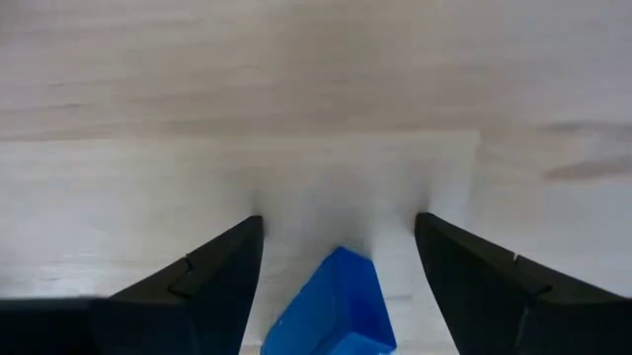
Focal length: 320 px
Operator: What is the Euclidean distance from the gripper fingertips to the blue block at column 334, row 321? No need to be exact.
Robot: 3 centimetres
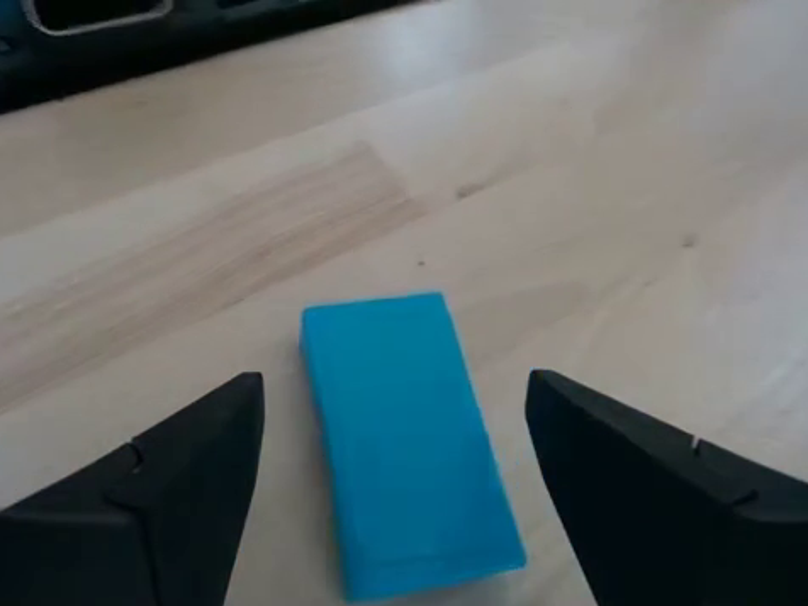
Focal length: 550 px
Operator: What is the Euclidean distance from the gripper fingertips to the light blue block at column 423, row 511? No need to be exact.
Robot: 2 centimetres
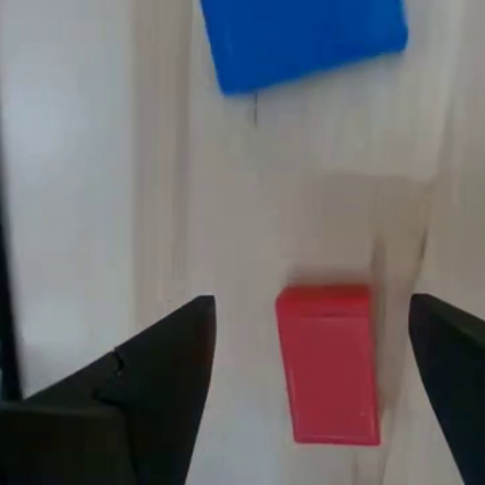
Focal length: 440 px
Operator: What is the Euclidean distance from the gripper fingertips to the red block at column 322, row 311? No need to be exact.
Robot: 5 centimetres
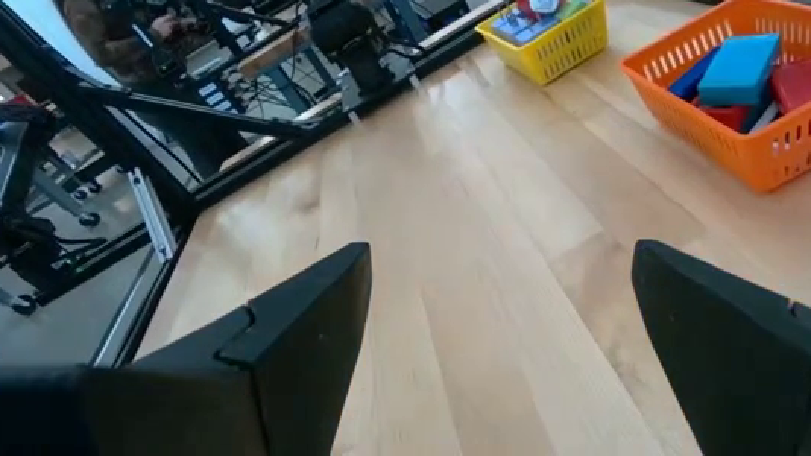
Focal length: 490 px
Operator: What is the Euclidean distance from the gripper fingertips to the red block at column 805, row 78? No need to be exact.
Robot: 29 centimetres
